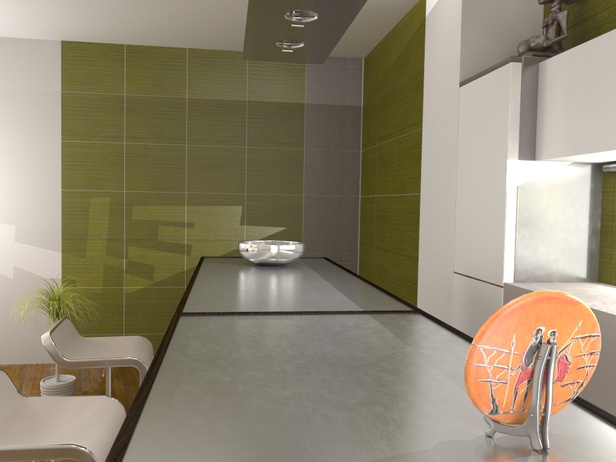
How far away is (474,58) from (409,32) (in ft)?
3.06

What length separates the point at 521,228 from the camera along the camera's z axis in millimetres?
2435

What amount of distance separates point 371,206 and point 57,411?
3282mm

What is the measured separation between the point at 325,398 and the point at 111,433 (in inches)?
45.5

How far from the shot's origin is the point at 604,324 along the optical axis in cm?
179

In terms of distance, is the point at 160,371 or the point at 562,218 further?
the point at 562,218

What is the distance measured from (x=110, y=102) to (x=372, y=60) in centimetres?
227

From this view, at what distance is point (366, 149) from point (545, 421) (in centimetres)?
428

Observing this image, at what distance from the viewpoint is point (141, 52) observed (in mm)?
4666

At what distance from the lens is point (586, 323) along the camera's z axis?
2.15 feet

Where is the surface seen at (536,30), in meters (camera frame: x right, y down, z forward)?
(1.25, -1.09, 2.96)

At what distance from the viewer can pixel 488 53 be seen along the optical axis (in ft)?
9.61

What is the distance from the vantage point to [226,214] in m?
4.84

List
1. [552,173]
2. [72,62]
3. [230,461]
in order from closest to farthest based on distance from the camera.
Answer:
1. [230,461]
2. [552,173]
3. [72,62]

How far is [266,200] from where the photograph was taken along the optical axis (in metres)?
4.89

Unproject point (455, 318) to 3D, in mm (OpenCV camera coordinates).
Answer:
(793, 474, 2934)

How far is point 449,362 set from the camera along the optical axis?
3.31 feet

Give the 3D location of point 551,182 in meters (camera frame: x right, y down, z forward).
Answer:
(1.10, -0.22, 2.44)

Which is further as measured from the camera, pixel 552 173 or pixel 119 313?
pixel 119 313

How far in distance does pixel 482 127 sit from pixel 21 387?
12.2ft

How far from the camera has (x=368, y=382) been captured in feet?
2.91

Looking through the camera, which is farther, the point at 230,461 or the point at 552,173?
the point at 552,173

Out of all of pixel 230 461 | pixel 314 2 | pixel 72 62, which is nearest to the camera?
pixel 230 461
